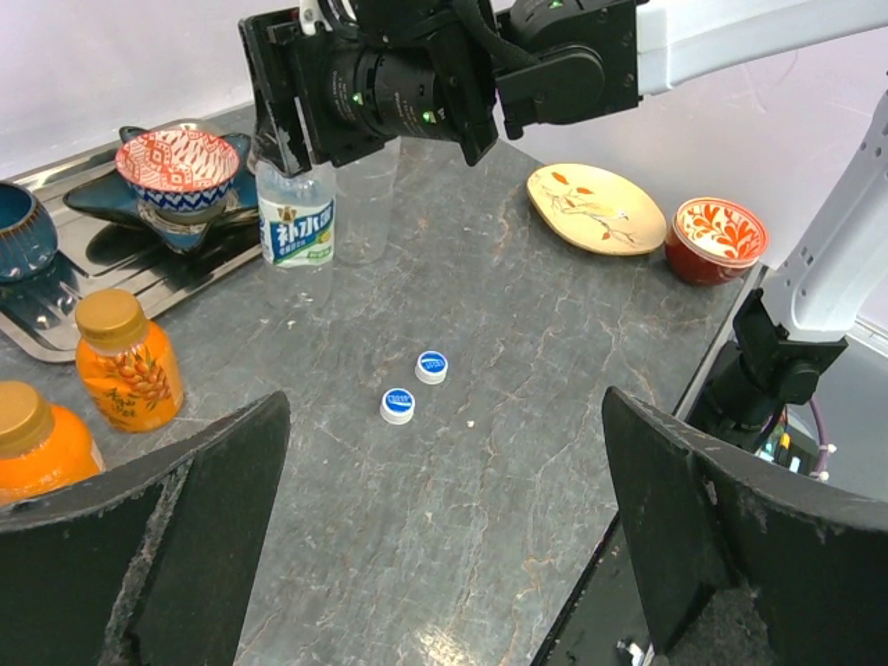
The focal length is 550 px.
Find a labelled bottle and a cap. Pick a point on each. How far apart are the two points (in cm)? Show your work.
Labelled bottle: pixel (297, 207), depth ~ 44.9 cm
Cap: pixel (396, 408), depth ~ 48.4 cm
Difference in the image plane ~ 18.8 cm
Depth difference = 48.4 - 44.9 = 3.5 cm
Total distance = sqrt(difference in the image plane**2 + depth difference**2) = sqrt(18.8**2 + 3.5**2) = 19.1 cm
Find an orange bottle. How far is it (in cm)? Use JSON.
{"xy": [128, 368], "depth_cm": 38.2}
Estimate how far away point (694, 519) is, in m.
0.094
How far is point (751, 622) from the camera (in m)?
0.077
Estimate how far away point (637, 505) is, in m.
0.122
